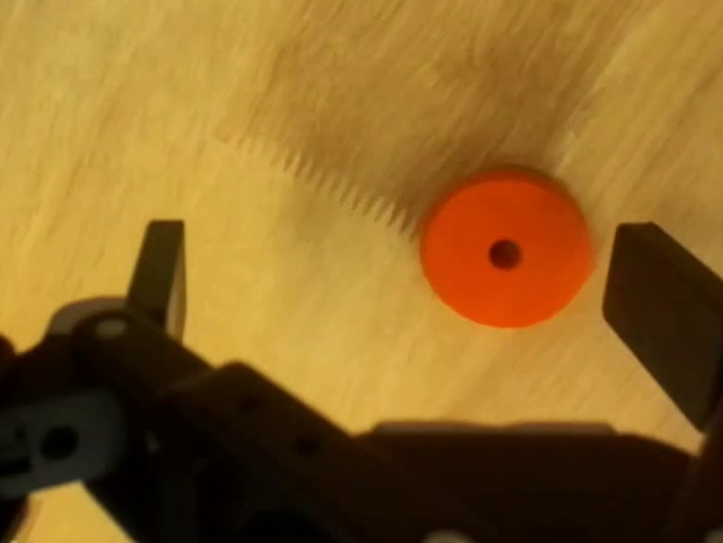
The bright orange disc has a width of 1.4 inches.
